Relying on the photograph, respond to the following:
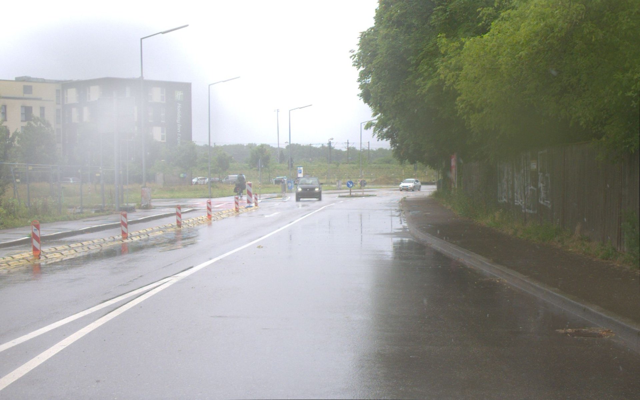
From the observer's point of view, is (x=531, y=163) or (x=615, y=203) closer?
(x=615, y=203)

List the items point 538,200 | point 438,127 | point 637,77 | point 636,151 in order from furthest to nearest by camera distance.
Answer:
point 438,127 > point 538,200 > point 636,151 > point 637,77

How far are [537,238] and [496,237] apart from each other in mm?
1047

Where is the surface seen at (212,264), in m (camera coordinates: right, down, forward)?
(-1.81, 1.17, 19.65)

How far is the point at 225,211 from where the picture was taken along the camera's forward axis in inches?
1871

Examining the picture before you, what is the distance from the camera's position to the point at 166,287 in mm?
15534

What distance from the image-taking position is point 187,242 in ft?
117

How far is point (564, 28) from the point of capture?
47.8ft

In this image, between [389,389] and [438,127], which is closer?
[389,389]

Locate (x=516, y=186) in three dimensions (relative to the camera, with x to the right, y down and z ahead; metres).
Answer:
(5.76, -0.28, 33.07)

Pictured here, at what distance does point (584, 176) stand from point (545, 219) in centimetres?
363

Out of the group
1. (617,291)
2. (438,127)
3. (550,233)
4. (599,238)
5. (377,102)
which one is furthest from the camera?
(377,102)

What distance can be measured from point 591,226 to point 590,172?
1100 millimetres

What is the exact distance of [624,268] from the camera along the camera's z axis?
1739 centimetres

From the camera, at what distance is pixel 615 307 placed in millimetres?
12818

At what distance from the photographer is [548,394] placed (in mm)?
8306

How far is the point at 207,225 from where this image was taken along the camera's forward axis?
3947cm

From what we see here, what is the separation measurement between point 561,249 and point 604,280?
639cm

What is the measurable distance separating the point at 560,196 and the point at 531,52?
11232 mm

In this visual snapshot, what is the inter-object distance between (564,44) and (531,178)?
47.3ft

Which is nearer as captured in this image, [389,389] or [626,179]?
[389,389]

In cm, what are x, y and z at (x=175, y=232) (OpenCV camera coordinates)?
(-415, 105, 3335)

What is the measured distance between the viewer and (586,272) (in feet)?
56.2
